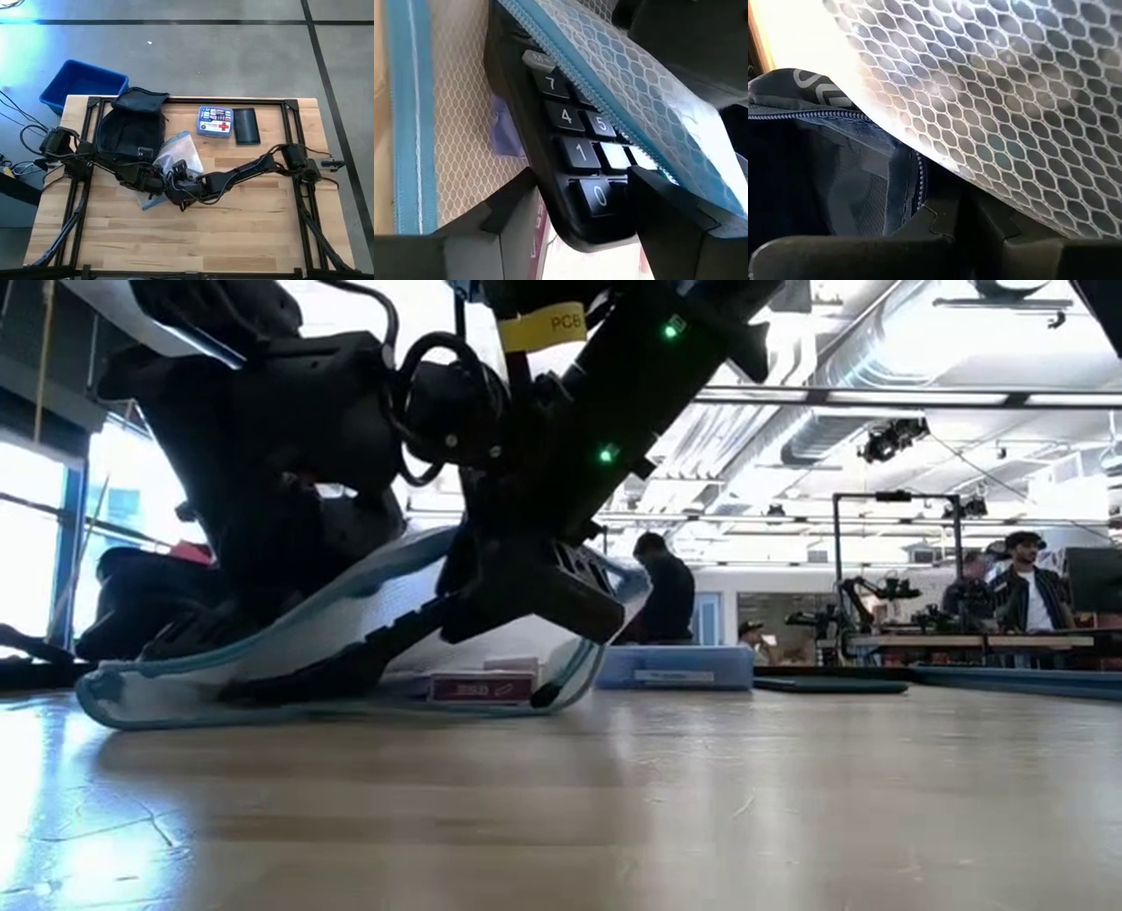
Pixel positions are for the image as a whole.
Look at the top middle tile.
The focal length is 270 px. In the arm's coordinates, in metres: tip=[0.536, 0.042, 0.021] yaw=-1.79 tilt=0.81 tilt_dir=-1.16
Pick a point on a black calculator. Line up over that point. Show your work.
Black calculator: at (576, 138)
Spot straight below the gripper: (586, 177)
Offset right in the picture ≈ -0.009 m
Offset up in the picture ≈ 0.016 m
Picture right, in the arm's axes = (cos(yaw), sin(yaw)) = (cos(-1.79), sin(-1.79)) = (-0.217, -0.976)
Picture up, in the arm's axes = (-sin(yaw), cos(yaw)) = (0.976, -0.217)
Move = offset right * picture right + offset up * picture up = -0.009 * (-0.217, -0.976) + 0.016 * (0.976, -0.217) = (0.018, 0.005) m
Target = tip + move = (0.536, 0.042) + (0.018, 0.005) = (0.554, 0.047) m
Length of the move = sqrt(0.018^2 + 0.005^2) = 0.019 m
Lined up before moving (within 0.02 m)? 0.019 < 0.02, so yes
